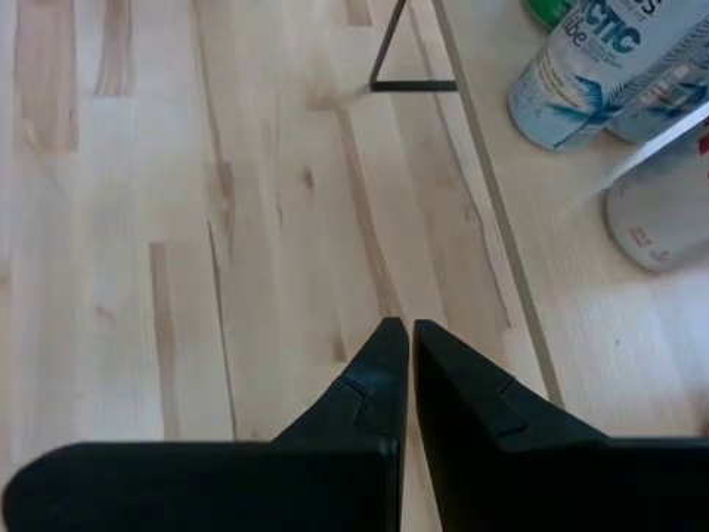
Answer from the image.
Checking: how far is point (x=492, y=352) from my camera right now? A rough figure will do. Spell it out. Three hundred ninety millimetres.
I need the depth offset of point (x=514, y=316) relative to point (x=139, y=421), please. A rough figure will do. Spell it out. Eighty-two millimetres.
Estimate the distance from the camera to point (x=672, y=346). A rough figure will do. Spell it out. Two hundred fifty-six millimetres.
Camera-wise, point (x=606, y=166) or point (x=105, y=82), which is closer? Point (x=606, y=166).
